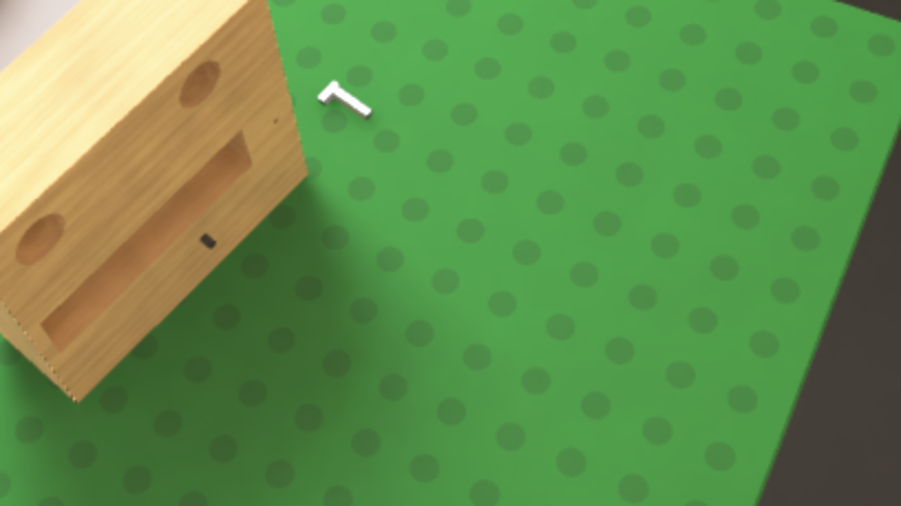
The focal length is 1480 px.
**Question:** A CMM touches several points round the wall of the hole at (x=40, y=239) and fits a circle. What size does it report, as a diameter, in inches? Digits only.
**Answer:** 1.2

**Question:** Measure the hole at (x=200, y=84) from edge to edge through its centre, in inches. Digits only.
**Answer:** 1.1

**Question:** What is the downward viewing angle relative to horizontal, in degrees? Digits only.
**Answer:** 64

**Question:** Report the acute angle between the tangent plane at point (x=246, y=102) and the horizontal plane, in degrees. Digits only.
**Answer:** 90

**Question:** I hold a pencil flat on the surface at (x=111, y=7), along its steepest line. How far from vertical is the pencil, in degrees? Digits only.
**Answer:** 90

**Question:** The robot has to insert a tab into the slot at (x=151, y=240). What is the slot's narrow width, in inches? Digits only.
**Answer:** 1.6

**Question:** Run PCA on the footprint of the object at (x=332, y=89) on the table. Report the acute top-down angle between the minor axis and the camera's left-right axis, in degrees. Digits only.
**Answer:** 48

